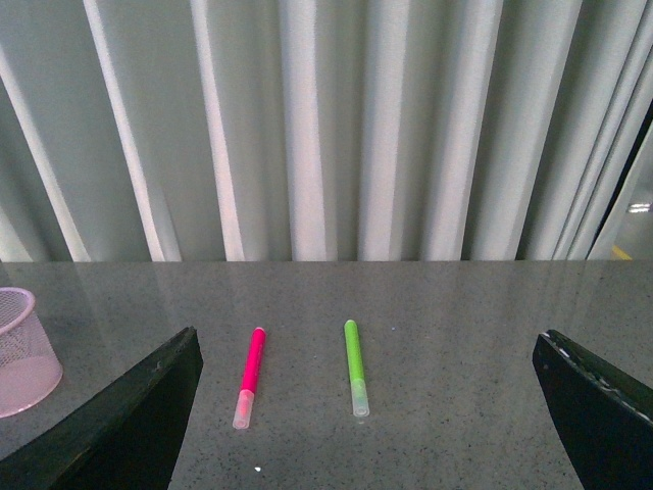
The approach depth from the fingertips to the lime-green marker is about 9.1 inches.
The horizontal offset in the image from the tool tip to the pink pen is 3.6 inches left.
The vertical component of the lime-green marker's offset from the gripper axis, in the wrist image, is 10.4 inches down.
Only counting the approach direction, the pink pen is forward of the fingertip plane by 9.7 inches.
